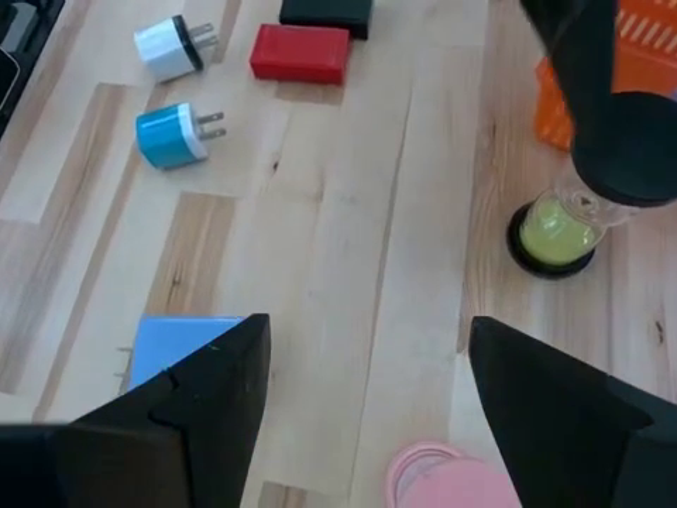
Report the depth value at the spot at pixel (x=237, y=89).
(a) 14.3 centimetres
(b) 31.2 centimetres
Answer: b
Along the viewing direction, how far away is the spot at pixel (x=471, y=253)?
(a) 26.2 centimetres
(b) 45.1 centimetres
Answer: a
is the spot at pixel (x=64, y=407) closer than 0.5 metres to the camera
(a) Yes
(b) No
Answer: a
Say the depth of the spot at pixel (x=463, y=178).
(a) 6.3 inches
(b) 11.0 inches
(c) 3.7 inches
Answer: b
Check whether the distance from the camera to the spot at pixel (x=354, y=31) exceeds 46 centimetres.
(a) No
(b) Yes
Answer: a
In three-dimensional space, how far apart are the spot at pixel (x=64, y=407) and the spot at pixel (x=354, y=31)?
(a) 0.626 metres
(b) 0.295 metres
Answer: b
